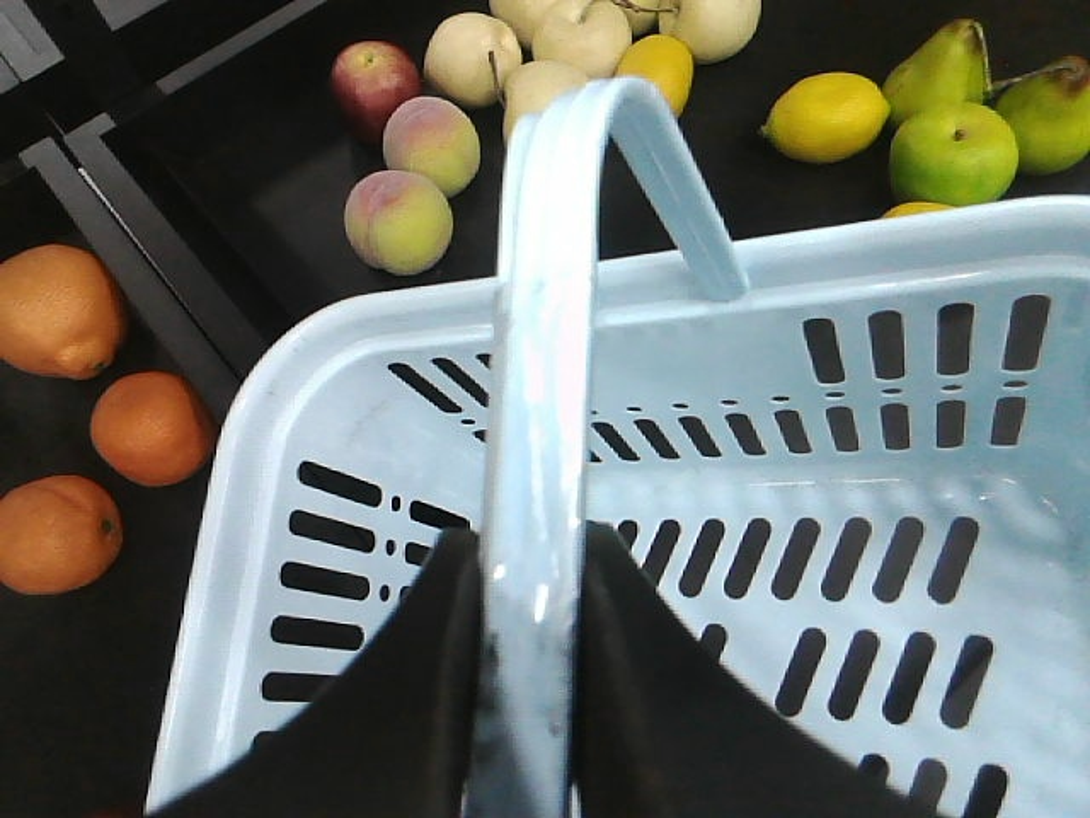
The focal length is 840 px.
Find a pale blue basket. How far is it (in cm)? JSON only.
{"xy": [254, 426], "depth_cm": 26.2}
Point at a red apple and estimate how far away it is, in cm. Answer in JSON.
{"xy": [375, 80], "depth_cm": 67.4}
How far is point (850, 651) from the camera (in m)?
0.298
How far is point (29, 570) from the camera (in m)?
0.502
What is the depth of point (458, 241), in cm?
65.8
